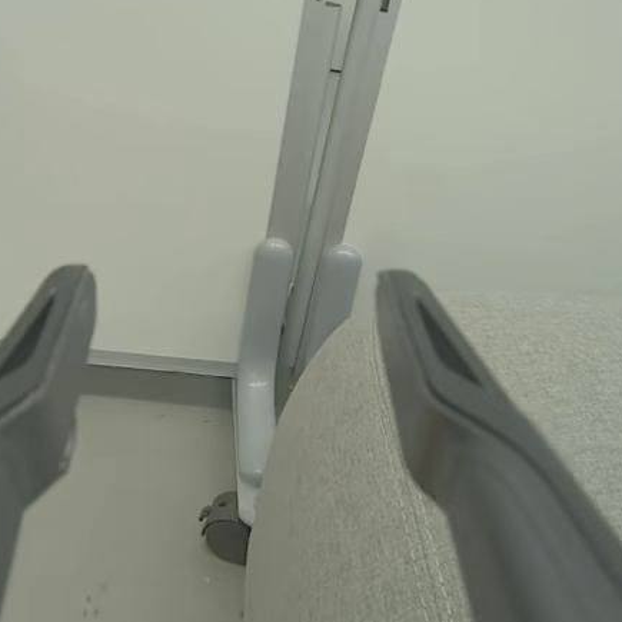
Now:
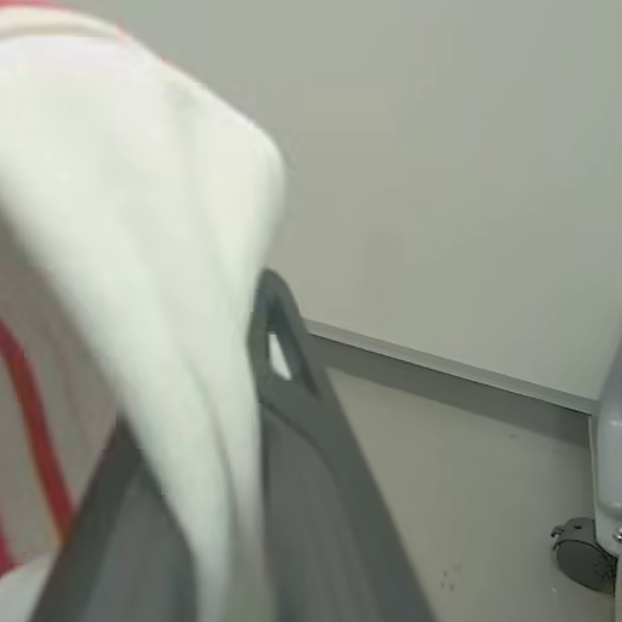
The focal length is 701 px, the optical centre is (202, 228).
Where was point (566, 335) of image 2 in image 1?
[197, 301]
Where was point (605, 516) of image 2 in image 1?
[245, 486]
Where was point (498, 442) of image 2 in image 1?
[150, 425]
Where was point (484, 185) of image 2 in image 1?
[86, 153]
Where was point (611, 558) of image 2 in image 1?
[248, 530]
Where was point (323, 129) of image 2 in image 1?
out of view
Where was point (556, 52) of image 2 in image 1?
out of view
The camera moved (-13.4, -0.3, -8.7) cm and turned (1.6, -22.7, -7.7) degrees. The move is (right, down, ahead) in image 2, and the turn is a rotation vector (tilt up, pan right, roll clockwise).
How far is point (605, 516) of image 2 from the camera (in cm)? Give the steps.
Match in image 1: (245, 486)
Lens distortion: too large to triangulate
Estimated depth ≈ 64.7 cm
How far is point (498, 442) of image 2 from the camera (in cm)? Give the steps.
Match in image 1: (150, 425)
Lens distortion: small
Corrected for the turn = (150, 425) rotated by (-1.6, 22.7, 7.7) degrees = (406, 466)
Shift in x = 406 - 498 = -92 px
Pixels from centre = 406 - 202 = 204 px
Depth = (focal length · move right - pixels from centre · move ahead) / shift = (701 · (-13.4) - 204 · (-8.7)) / (-92) = (-9393.4 - (-1774.8)) / (-92) = -7618.6 / (-92) = 82.8 cm
